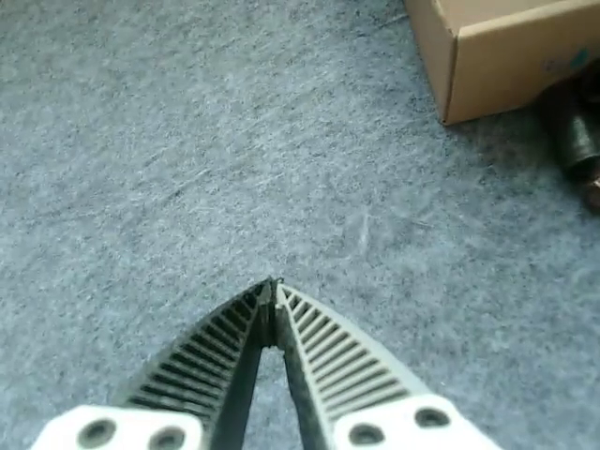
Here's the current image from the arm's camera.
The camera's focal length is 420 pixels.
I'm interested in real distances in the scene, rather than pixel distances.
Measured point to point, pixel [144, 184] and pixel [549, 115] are 186 mm apart.
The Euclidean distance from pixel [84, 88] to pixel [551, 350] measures 271 mm.
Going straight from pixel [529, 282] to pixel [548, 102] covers 73 mm.
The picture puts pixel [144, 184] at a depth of 216 mm.
